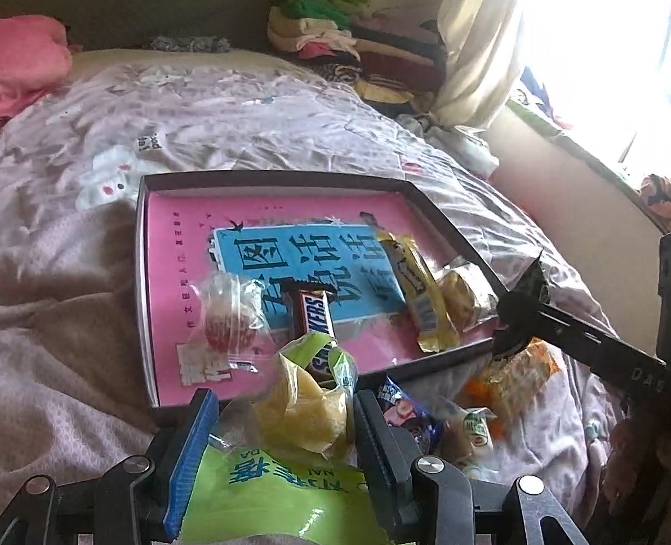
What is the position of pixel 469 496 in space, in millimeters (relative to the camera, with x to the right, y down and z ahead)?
(32, 49, 63)

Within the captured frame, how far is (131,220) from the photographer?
0.837 feet

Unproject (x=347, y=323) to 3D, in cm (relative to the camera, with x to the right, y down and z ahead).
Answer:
(0.9, 3.7, 25.3)

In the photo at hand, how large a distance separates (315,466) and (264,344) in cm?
13.1

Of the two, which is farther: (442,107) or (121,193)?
(442,107)

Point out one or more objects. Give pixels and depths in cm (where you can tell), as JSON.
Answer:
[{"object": "green-and-yellow snack bag", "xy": [300, 419], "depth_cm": 9.7}, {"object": "orange bag", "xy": [511, 379], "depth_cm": 23.9}, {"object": "pink-lined tray", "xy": [145, 310]}, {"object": "clear red candy bag", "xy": [227, 319]}, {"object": "yellow packet", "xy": [416, 289], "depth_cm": 27.1}]

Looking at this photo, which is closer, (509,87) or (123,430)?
(123,430)

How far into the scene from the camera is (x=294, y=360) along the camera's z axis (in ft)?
0.385

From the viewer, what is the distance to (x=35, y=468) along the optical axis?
9.2cm

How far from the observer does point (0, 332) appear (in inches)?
5.83

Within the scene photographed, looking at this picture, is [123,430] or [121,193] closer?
[123,430]

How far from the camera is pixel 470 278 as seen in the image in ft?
0.959

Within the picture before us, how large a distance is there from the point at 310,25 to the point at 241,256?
1697mm

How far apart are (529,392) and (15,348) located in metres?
0.380

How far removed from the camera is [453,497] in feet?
0.206

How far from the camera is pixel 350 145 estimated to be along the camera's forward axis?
0.588m

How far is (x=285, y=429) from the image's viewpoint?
0.096 m

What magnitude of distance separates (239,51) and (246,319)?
6.031ft
